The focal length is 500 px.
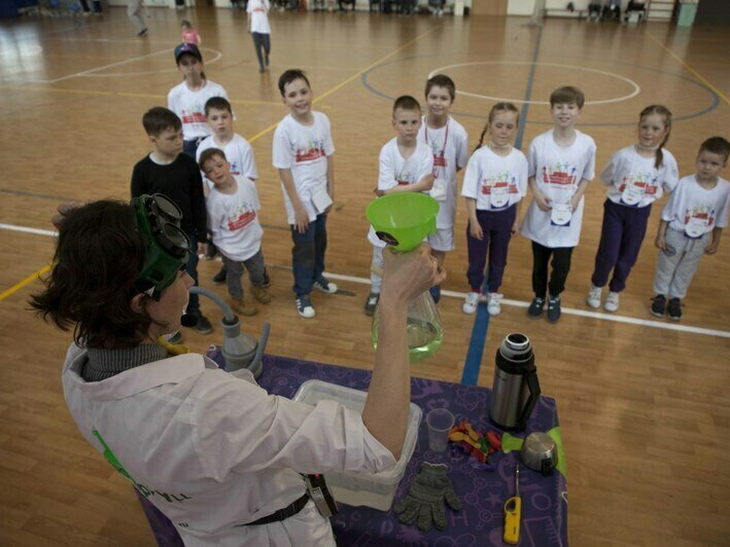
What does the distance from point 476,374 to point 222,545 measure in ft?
8.24

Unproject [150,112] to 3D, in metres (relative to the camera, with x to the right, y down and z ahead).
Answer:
(-1.47, -1.11, 3.47)

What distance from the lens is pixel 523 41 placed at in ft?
51.3

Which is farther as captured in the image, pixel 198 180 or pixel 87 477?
pixel 198 180

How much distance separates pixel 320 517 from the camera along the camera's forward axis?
1537 mm

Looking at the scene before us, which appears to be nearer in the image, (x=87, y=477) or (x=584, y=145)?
(x=87, y=477)

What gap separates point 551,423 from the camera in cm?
227

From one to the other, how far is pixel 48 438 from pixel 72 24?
71.7ft

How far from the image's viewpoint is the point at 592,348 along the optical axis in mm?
3826

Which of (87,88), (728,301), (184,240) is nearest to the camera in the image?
(184,240)

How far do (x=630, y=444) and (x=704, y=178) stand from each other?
6.72ft

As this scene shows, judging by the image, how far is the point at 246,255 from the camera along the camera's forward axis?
4079mm

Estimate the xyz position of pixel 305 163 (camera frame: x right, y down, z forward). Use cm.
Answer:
(-46, -84, 386)

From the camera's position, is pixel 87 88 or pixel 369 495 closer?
pixel 369 495

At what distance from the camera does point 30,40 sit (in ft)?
53.9

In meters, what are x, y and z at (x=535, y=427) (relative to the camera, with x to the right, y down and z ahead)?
(0.77, 0.69, 2.25)

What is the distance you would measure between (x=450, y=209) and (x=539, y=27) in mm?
17446

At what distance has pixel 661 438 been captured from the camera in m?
3.08

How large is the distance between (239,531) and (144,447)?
44 cm

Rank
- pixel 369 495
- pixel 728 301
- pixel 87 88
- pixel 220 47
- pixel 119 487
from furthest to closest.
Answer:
pixel 220 47, pixel 87 88, pixel 728 301, pixel 119 487, pixel 369 495

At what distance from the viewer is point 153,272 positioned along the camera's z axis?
3.80 ft

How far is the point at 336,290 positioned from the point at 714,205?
3037 mm

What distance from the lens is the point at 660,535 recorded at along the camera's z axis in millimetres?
2562
